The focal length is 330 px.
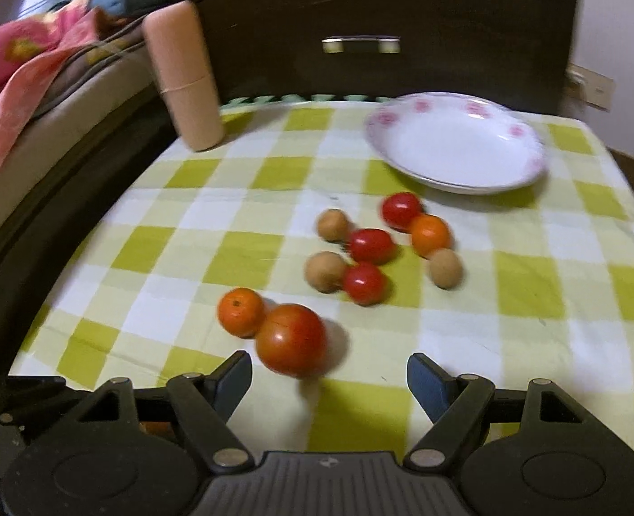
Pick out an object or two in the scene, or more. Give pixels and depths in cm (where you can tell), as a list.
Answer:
- pink blanket (2,85)
- big tomato (292,339): 18.1 cm

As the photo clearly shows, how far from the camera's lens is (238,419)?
0.186 meters

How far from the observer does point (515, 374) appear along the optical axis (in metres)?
0.176

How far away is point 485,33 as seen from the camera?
305 mm

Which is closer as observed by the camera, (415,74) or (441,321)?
(441,321)

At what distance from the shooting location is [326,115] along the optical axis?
1.327 ft

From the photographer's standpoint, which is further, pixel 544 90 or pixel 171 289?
pixel 544 90

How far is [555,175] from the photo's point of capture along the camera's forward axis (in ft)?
0.928

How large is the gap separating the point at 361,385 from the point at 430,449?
5.51 inches

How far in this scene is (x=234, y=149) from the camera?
1.260ft

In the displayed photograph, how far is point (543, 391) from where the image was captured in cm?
7.1

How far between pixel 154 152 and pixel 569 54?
1.901ft

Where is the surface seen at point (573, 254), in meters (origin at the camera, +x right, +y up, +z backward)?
(0.215, 0.007, -0.222)

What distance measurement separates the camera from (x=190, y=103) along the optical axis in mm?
339

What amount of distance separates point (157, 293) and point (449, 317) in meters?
0.228

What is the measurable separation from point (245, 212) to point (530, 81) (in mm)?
391

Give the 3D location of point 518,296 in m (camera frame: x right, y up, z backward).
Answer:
(0.145, -0.026, -0.210)

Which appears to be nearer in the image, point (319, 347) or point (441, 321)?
point (319, 347)
